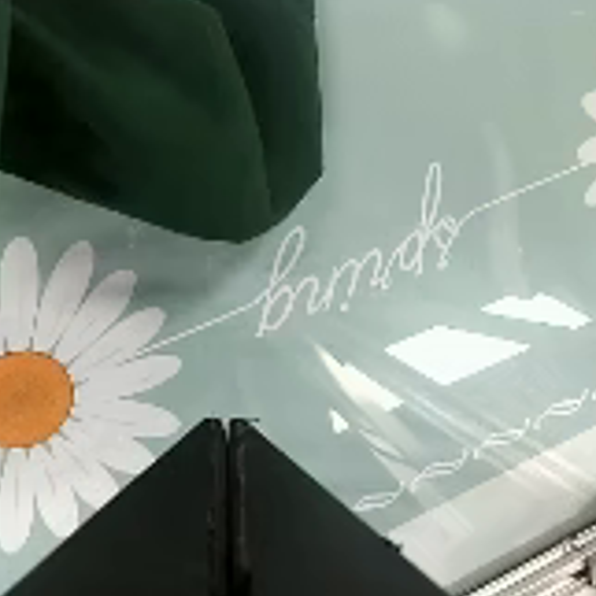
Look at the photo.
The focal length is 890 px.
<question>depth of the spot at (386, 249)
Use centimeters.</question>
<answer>35.9 cm.</answer>
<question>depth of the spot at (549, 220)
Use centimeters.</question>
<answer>39.2 cm.</answer>
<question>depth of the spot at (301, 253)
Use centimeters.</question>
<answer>34.2 cm.</answer>
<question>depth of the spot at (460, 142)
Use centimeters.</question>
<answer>36.0 cm.</answer>
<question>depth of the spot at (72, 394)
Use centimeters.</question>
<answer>31.5 cm.</answer>
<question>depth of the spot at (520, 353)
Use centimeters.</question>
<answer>40.6 cm.</answer>
